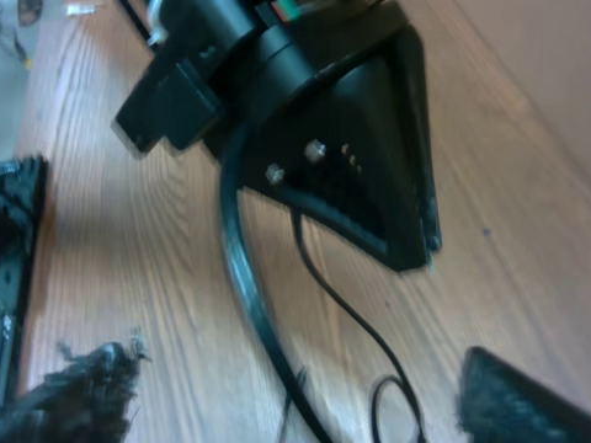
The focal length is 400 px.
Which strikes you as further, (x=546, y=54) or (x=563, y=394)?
(x=546, y=54)

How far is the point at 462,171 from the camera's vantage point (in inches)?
21.84

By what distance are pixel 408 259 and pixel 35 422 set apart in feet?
0.391

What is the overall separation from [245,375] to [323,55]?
400 mm

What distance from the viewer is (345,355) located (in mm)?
440

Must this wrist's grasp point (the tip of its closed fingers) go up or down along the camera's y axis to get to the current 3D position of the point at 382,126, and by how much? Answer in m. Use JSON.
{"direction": "up", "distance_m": 0.063}

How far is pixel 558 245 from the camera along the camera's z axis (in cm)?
48.6

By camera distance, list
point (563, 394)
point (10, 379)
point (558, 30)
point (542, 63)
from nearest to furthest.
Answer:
point (563, 394), point (10, 379), point (558, 30), point (542, 63)

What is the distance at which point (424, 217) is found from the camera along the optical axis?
145mm

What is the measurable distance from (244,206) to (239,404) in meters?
0.252

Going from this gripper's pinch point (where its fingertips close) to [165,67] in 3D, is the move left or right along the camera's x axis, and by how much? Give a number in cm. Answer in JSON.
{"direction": "left", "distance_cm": 4.3}

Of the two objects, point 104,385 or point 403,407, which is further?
point 403,407

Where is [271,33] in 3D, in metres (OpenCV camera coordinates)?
(-0.006, -0.048, 0.103)

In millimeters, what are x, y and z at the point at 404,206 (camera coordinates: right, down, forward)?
(36, -5, 132)

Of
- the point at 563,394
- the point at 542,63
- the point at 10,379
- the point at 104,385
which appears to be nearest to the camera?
the point at 104,385

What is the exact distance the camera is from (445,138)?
588 millimetres

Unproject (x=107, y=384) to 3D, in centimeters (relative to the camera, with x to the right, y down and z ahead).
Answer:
(-3.5, 3.0, 7.5)

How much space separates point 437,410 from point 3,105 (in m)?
2.297

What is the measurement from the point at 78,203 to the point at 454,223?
523 millimetres

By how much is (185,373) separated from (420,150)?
1.304ft

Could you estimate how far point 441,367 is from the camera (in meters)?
0.425

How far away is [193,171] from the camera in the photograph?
0.592 meters

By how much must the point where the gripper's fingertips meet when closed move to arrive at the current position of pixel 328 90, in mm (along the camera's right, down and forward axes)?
(8, -71, 16)

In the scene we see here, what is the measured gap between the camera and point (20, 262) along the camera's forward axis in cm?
51.1

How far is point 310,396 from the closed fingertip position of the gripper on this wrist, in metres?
0.360

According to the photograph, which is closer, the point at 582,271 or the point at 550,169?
the point at 582,271

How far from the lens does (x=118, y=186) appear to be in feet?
1.929
